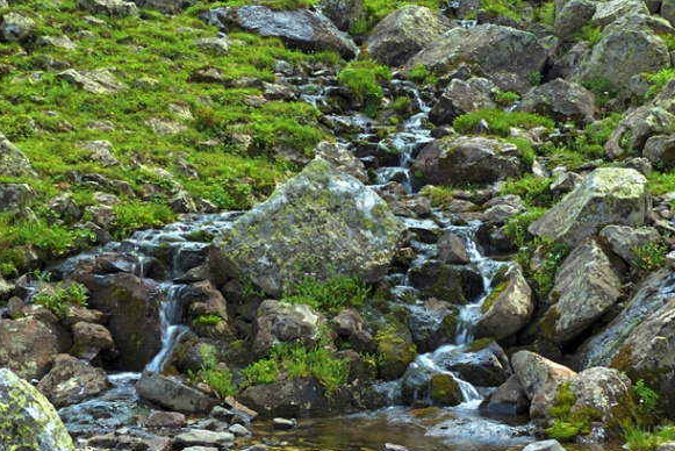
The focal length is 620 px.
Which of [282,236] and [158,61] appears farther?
[158,61]

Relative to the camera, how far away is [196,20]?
1241 inches

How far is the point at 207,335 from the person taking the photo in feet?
45.1

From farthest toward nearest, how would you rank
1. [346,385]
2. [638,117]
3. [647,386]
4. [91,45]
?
[91,45], [638,117], [346,385], [647,386]

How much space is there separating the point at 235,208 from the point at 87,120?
241 inches

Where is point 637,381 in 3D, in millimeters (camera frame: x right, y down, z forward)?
(5468, 2851, 10701)

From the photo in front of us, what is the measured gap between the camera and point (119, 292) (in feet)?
46.3

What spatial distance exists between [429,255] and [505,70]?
1463 centimetres

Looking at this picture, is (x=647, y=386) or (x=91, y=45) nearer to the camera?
(x=647, y=386)

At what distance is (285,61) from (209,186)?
11555 millimetres

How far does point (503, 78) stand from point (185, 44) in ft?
45.6

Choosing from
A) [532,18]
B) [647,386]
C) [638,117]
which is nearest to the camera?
[647,386]

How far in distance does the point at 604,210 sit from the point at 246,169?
37.1ft

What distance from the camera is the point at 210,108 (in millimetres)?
23501

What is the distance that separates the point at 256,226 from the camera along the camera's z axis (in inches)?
597

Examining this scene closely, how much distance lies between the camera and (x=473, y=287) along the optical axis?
50.1 feet

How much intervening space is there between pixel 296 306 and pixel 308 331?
71cm

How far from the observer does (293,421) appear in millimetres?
11837

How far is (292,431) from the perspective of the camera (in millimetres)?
11306

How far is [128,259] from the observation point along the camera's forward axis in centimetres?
1530

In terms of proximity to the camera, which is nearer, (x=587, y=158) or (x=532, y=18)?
(x=587, y=158)

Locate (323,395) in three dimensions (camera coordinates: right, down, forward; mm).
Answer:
(-218, 3367, 12500)

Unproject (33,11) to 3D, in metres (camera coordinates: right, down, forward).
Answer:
(-12.05, -8.66, 27.27)
